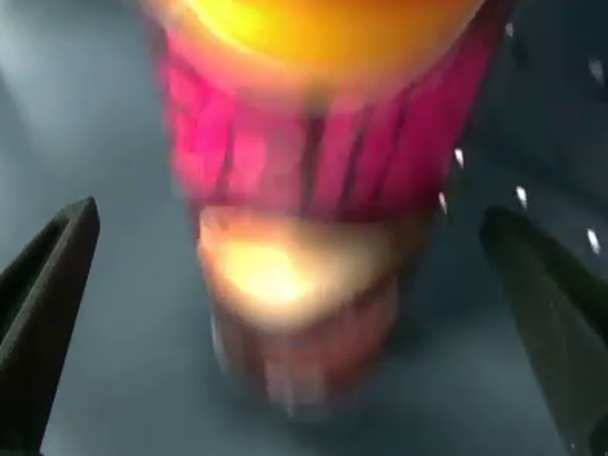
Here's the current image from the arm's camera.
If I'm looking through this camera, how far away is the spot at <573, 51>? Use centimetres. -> It's about 14.6 centimetres away.
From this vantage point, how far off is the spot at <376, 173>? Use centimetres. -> Depth: 10.1 centimetres.
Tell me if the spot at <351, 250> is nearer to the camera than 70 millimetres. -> Nope
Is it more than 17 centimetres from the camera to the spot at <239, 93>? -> Nope
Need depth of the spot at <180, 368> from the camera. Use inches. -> It's about 8.0 inches away.
